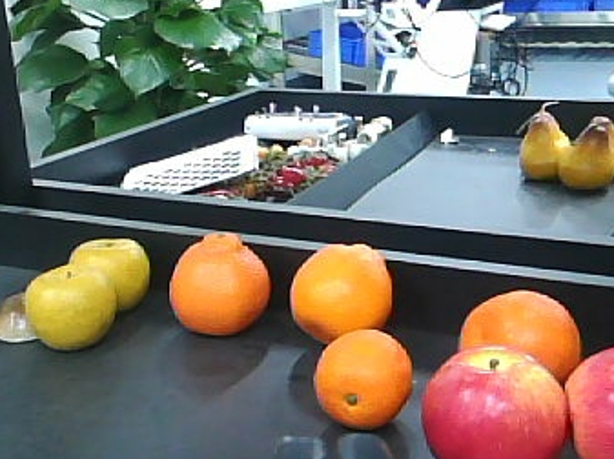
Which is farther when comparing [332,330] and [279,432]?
[332,330]

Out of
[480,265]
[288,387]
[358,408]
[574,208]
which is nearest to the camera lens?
[358,408]

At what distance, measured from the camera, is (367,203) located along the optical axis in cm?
124.3

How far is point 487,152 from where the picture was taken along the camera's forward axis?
4.825 feet

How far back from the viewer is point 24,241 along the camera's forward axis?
3.439ft

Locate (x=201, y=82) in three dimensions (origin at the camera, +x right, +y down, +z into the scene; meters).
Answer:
(-0.295, -0.411, 2.578)

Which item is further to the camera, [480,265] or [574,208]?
[574,208]

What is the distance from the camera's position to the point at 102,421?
0.70 meters

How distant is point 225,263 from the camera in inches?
32.47

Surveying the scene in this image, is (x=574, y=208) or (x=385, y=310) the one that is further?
(x=574, y=208)

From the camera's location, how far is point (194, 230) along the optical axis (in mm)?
941

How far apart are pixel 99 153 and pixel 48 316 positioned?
1.925 feet

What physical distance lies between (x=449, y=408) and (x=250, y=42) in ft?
6.79

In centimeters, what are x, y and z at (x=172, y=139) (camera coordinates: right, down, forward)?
(-22.2, -14.8, 151.1)

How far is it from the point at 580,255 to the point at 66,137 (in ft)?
6.29

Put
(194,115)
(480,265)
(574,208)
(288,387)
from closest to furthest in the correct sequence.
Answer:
(288,387) < (480,265) < (574,208) < (194,115)

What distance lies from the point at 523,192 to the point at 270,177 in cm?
35.5

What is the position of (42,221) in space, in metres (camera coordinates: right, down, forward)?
(-0.295, -0.008, 1.025)

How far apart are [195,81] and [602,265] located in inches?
73.73

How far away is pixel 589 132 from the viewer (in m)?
1.22

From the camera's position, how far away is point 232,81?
8.577 ft

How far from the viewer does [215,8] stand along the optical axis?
2574 millimetres

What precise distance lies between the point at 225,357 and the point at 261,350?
3.4 centimetres
